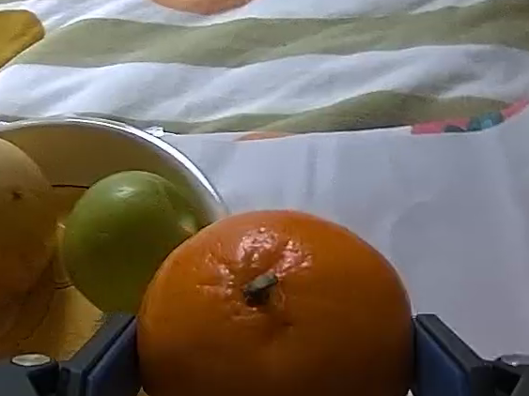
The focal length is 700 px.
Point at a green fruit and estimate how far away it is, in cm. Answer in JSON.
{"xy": [121, 230], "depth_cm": 24.0}
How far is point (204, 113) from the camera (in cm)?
62.6
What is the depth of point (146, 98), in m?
0.644
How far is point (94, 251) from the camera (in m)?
0.242
